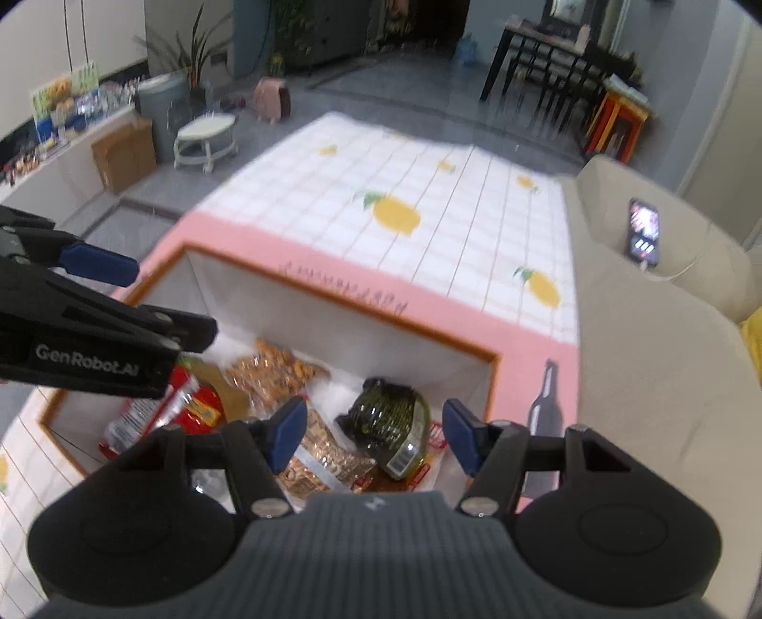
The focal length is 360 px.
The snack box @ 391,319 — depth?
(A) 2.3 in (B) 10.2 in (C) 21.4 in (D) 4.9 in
(B) 10.2 in
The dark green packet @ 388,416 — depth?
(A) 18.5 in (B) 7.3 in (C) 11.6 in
(C) 11.6 in
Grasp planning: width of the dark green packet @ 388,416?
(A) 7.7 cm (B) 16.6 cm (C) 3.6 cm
(A) 7.7 cm
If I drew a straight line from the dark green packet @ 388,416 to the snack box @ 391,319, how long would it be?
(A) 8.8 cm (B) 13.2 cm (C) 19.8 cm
(A) 8.8 cm
